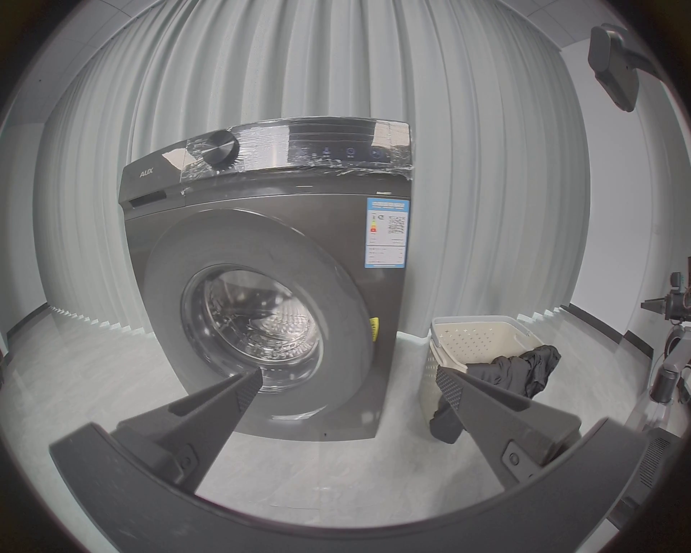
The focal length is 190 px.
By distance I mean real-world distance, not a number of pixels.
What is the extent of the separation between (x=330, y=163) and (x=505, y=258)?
4.004 ft

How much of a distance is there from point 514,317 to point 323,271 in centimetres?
153.6

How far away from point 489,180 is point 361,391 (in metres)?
1.149

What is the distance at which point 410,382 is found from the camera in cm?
74.1

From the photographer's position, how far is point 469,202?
0.793m

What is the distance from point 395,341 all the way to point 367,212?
24.8 cm

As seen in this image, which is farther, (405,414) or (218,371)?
(405,414)

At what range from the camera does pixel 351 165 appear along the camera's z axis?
0.239 metres

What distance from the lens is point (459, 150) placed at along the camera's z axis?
28.99 inches

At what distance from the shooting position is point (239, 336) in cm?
44.7

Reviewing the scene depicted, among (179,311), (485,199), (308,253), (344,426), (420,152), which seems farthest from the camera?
(485,199)

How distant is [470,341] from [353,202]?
707mm

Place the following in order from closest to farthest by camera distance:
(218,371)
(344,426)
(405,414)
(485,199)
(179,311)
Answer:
1. (179,311)
2. (218,371)
3. (344,426)
4. (405,414)
5. (485,199)

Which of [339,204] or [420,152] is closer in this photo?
[339,204]

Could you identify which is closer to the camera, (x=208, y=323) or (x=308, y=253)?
(x=308, y=253)

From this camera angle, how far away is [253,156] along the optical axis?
0.750ft

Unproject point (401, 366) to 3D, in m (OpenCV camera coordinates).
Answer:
(0.272, 0.437, 0.839)

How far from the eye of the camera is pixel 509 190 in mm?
814

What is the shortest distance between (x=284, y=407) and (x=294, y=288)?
32.4 centimetres

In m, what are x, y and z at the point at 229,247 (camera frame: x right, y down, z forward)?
(-0.177, -0.045, 0.256)

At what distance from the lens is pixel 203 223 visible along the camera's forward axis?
0.767 feet

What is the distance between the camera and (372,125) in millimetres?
231

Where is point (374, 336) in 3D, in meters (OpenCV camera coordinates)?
(0.056, 0.115, 0.347)
